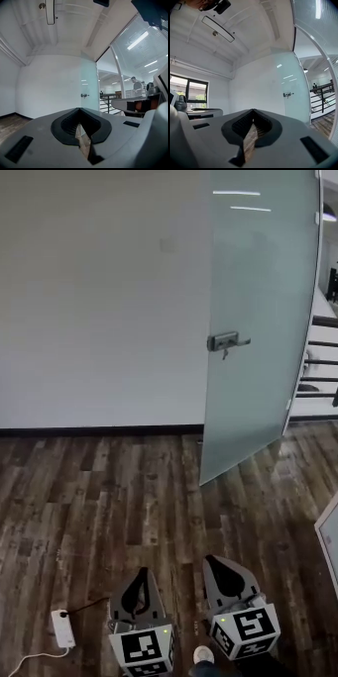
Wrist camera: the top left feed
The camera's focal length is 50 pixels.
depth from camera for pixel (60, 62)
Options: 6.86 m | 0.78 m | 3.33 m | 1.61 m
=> 1.61 m
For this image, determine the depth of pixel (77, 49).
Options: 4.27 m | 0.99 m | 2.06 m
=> 2.06 m
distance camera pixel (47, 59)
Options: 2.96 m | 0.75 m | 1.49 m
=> 1.49 m
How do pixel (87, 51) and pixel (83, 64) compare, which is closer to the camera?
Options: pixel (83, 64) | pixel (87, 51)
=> pixel (83, 64)
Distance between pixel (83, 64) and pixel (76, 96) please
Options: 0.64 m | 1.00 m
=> 1.00 m
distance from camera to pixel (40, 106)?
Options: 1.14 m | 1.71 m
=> 1.14 m
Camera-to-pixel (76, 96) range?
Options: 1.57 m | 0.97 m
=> 1.57 m
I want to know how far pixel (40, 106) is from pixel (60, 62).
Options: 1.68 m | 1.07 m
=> 1.68 m
